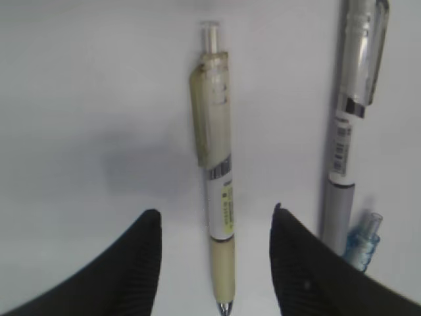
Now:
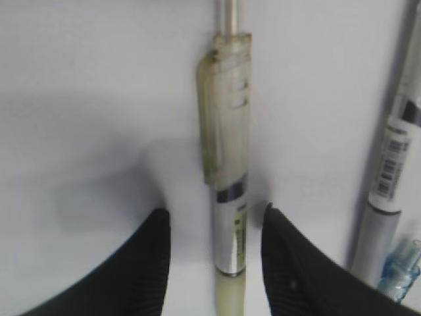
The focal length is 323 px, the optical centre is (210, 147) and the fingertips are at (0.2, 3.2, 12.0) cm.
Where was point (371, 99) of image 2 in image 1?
[321, 97]
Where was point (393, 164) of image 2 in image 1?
[342, 146]
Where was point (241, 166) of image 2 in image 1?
[225, 149]
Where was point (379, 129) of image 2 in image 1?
[330, 120]
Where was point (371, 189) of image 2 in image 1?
[329, 169]
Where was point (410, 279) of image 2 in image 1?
[372, 245]
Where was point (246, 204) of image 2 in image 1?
[231, 180]
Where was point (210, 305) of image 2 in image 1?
[206, 264]
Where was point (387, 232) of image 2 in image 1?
[346, 202]
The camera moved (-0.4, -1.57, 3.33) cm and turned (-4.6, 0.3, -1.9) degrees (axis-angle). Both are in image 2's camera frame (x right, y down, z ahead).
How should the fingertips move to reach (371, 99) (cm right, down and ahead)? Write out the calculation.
Same point in image 1: (321, 97)
Lens distortion: small
Without the rotation = (321, 97) rotated by (4.6, -0.3, 1.9) degrees = (323, 74)
Shift in x = 323 - 371 = -48 px
Pixels from centre = 323 - 210 = 113 px
Depth = (focal length * move right - pixels from centre * move ahead) / shift = (323 * (-0.4) - 113 * 3.33) / (-48) = (-129.2 - 376.29) / (-48) = -505.49 / (-48) = 10.5 cm
Right of the camera = (x - centre x) * depth / focal length = (371 - 210) * 10.5 / 323 = 5.2 cm
Down from the camera = (y - centre y) * depth / focal length = (99 - 147) * 10.5 / 323 = -1.6 cm
Offset = (right, down, depth) - fingertips = (5.2, -1.6, 10.5) - (0.2, 3.2, 12.0) = (5.0, -4.8, -1.5) cm
If I closed now, would that point be between the fingertips? no
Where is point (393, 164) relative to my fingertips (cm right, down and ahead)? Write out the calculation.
Same point in image 1: (342, 146)
Lens distortion: small
Without the rotation = (342, 146) rotated by (4.6, -0.3, 1.9) degrees = (341, 124)
Shift in x = 341 - 393 = -52 px
Pixels from centre = 341 - 210 = 131 px
Depth = (focal length * move right - pixels from centre * move ahead) / shift = (323 * (-0.4) - 131 * 3.33) / (-52) = (-129.2 - 436.23) / (-52) = -565.43 / (-52) = 10.9 cm
Right of the camera = (x - centre x) * depth / focal length = (393 - 210) * 10.9 / 323 = 6.2 cm
Down from the camera = (y - centre y) * depth / focal length = (164 - 147) * 10.9 / 323 = 0.6 cm
Offset = (right, down, depth) - fingertips = (6.2, 0.6, 10.9) - (0.2, 3.2, 12.0) = (6.0, -2.6, -1.1) cm
If I closed now, would that point be between the fingertips? no
